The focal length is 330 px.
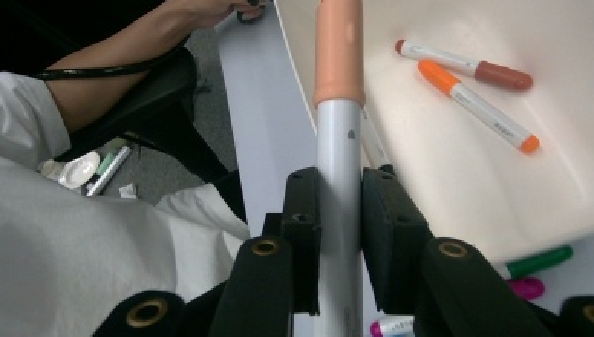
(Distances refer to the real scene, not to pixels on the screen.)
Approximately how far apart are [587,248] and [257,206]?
29.3cm

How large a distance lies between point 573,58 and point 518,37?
57 mm

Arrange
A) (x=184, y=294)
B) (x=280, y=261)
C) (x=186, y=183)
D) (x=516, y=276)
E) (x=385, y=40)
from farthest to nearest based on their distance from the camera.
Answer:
1. (x=186, y=183)
2. (x=184, y=294)
3. (x=385, y=40)
4. (x=516, y=276)
5. (x=280, y=261)

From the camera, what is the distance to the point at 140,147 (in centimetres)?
149.1

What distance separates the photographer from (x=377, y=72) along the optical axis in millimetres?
359

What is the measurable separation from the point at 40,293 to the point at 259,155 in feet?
0.863

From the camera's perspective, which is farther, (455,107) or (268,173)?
(268,173)

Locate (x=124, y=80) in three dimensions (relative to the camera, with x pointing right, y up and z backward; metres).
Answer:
(-0.228, 0.116, -0.444)

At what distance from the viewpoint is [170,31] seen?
0.431m

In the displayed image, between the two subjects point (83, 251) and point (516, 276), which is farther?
point (83, 251)

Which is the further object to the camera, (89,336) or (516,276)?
(89,336)

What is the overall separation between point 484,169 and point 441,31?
154 millimetres

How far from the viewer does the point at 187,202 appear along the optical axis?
50.6 cm

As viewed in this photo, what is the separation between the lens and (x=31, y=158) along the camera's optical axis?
410 millimetres

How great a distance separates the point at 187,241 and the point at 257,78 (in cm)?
23.1

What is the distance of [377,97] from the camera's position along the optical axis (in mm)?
350

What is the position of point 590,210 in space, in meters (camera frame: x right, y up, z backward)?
(0.223, -0.032, -0.245)

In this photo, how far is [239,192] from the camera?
0.493 m

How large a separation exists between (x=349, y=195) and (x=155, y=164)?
1.459m

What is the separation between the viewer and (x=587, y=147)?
0.253m

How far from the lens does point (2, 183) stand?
1.182ft

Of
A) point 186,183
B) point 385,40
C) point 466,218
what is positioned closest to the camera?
point 466,218

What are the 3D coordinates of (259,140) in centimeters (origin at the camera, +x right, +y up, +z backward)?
(-4.5, 3.4, -40.2)
